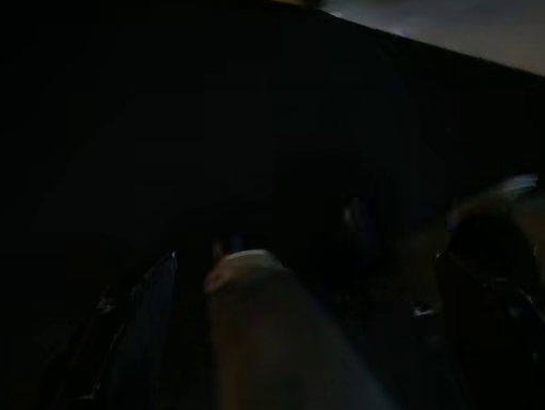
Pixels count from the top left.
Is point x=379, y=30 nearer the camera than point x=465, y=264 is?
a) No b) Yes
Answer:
a
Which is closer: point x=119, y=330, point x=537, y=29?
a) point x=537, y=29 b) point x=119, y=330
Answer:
b
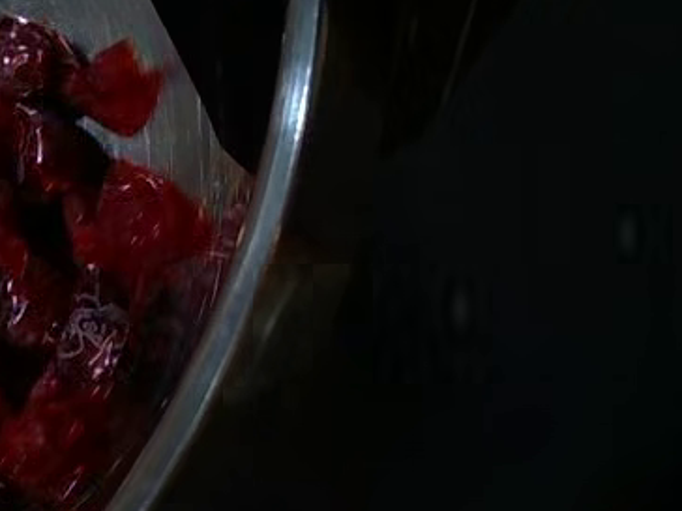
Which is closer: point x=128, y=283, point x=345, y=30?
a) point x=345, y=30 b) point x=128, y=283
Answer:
a
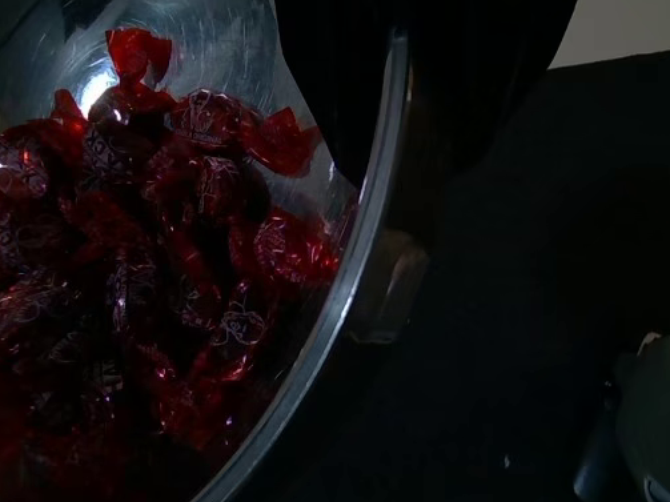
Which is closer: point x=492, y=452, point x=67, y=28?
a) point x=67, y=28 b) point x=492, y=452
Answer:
a
